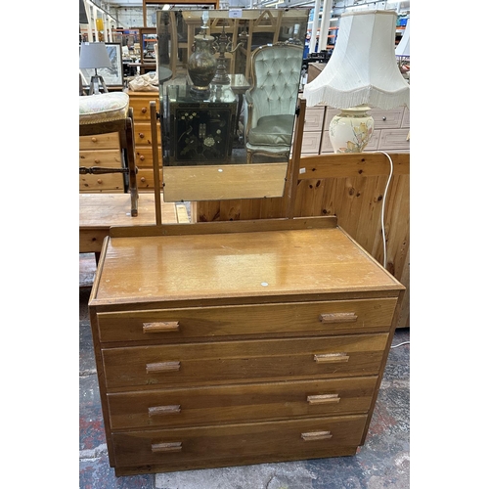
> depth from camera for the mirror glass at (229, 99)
187.7 cm
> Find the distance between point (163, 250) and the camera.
192.9 cm
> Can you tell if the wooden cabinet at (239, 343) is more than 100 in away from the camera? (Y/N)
N
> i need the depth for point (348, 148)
222.8 cm
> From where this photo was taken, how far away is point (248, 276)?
180.1 cm
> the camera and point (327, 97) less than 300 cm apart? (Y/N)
Y
